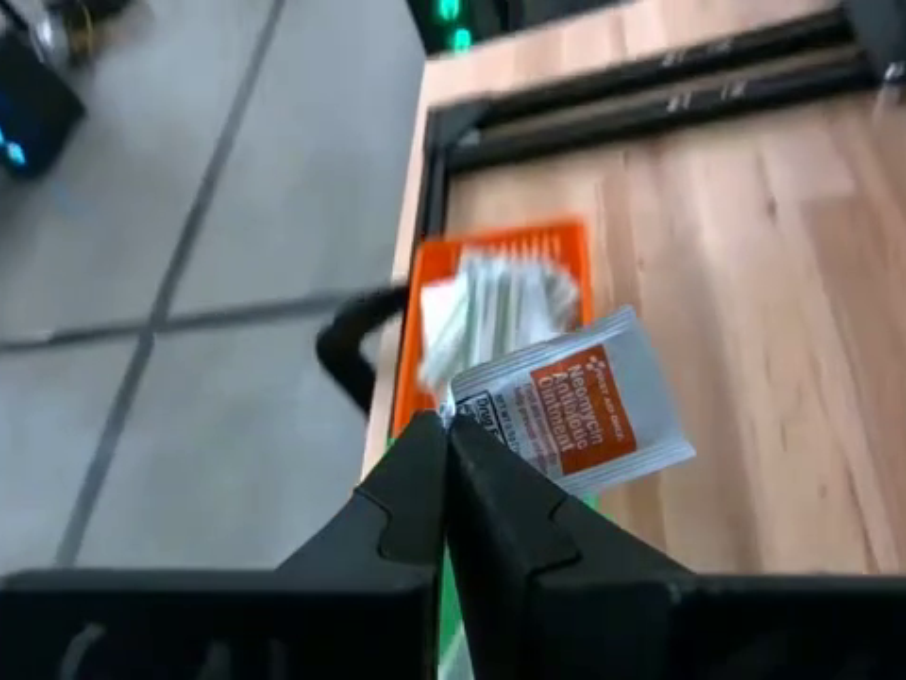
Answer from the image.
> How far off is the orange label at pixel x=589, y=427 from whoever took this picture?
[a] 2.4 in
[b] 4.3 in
b
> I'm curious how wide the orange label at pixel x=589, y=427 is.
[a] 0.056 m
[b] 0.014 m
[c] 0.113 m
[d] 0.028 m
b
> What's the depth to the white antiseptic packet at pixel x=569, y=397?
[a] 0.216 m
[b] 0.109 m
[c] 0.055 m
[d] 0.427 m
b
